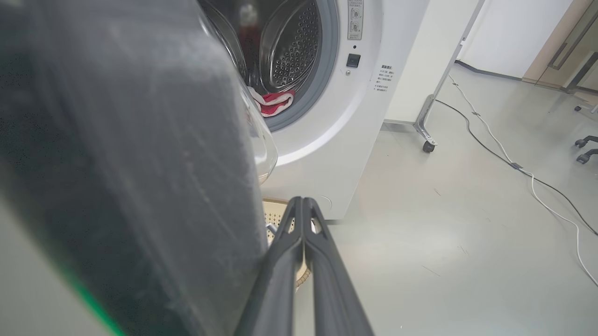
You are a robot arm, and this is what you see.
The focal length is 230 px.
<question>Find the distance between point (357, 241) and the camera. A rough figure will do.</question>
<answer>I'd estimate 0.67 m.</answer>
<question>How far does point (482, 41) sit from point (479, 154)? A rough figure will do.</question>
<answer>Estimated: 2.06 m.</answer>
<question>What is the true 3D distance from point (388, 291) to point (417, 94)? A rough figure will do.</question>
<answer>0.89 m</answer>
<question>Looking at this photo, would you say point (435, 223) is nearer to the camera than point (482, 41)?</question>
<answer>Yes</answer>
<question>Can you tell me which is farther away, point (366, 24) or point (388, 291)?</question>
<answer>It would be point (388, 291).</answer>
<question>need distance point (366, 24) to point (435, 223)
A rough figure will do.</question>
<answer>My estimate is 0.67 m.</answer>
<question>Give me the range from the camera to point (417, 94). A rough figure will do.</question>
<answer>Its depth is about 1.05 m.</answer>
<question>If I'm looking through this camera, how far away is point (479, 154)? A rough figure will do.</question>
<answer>Somewhere near 1.19 m.</answer>
